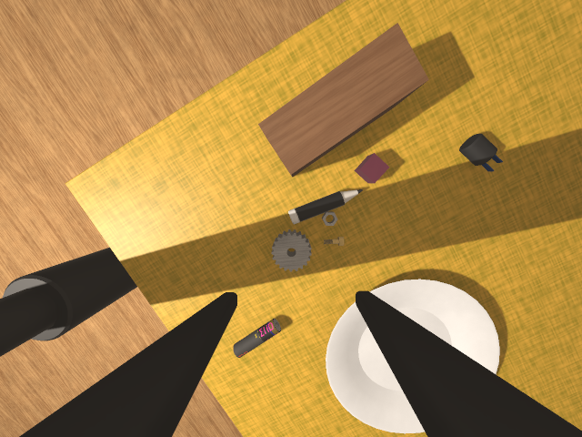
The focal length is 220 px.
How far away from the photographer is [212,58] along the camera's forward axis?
0.846 meters

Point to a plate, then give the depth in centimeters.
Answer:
[368,368], 29.9 centimeters

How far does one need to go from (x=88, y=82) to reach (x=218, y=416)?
157.5 cm

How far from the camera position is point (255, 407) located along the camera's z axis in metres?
0.316

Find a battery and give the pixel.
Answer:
(256,338)

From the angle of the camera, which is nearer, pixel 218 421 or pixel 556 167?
pixel 556 167

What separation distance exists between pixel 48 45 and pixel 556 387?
5.468ft

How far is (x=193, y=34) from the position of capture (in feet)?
2.740

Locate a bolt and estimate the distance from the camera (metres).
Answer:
[336, 241], 0.270 metres

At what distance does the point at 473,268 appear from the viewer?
28.0 cm

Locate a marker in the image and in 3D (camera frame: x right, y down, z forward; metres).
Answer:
(321, 206), at (0.035, -0.014, 0.255)

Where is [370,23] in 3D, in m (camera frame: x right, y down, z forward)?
(0.087, -0.213, 0.242)

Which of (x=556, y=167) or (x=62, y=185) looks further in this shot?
(x=62, y=185)

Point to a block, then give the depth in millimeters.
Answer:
(345, 101), 190 millimeters

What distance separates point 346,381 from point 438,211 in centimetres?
24.9

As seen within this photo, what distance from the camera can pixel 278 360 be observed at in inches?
11.99

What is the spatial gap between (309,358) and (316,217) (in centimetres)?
19.5

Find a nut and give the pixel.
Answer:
[334,219]

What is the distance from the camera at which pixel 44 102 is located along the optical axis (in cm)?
88.1

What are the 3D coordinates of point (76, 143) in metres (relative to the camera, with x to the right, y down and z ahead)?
(-0.873, -0.306, 0.902)

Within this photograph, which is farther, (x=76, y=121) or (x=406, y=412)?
(x=76, y=121)

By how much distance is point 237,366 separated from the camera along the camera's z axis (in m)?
0.307

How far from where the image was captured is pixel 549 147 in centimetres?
25.8
